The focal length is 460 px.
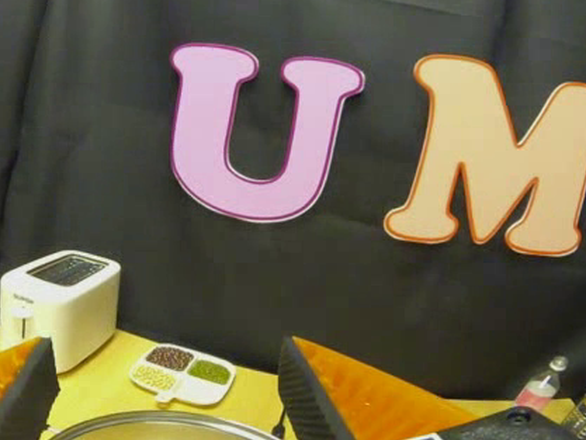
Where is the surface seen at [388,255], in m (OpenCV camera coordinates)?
(0.152, 0.065, 0.700)

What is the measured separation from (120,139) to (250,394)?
550 millimetres

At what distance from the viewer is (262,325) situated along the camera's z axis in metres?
0.756

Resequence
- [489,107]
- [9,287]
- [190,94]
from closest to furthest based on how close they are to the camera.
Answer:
[9,287] < [489,107] < [190,94]

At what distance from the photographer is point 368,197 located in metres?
0.685

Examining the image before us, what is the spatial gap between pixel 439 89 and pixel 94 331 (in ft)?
2.219

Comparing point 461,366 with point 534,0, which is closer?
point 534,0

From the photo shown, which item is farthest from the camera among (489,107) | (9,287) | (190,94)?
(190,94)

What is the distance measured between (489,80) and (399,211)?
0.261 metres

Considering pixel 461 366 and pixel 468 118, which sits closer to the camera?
pixel 468 118

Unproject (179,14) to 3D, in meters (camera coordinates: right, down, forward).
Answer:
(-0.183, -0.402, 0.683)

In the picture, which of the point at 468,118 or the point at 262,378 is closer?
the point at 468,118

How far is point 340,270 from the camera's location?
717 millimetres

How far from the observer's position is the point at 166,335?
2.584 feet

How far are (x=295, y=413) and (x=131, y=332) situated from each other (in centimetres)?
74.6

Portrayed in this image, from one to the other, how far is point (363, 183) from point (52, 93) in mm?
596

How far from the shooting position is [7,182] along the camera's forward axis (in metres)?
0.750

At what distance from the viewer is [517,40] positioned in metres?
0.597

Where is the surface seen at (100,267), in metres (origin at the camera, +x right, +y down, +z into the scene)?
(-0.311, 0.097, 0.691)

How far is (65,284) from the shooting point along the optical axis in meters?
0.589

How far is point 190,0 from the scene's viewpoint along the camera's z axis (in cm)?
67.4

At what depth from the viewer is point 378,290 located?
0.716 metres

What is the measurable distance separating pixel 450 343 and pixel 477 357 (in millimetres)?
72
